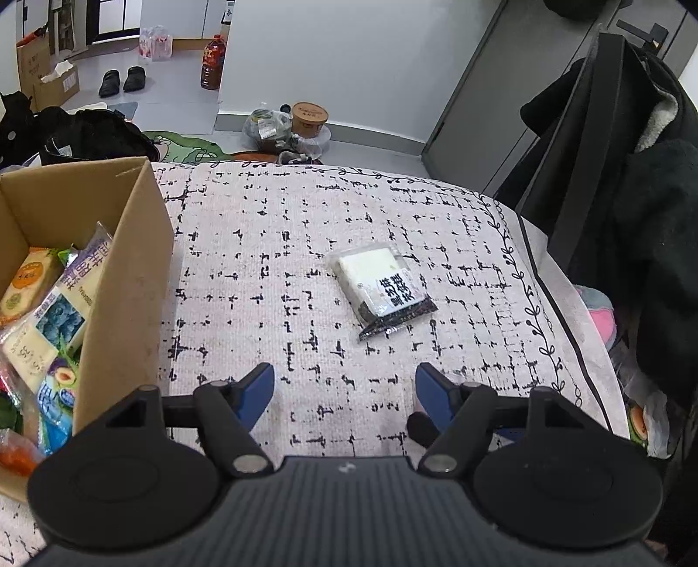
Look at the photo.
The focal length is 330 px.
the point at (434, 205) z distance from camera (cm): 35.2
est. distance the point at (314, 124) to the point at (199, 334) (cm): 102.4
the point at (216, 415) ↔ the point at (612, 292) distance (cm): 43.9
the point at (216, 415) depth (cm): 7.8
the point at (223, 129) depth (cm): 110.4
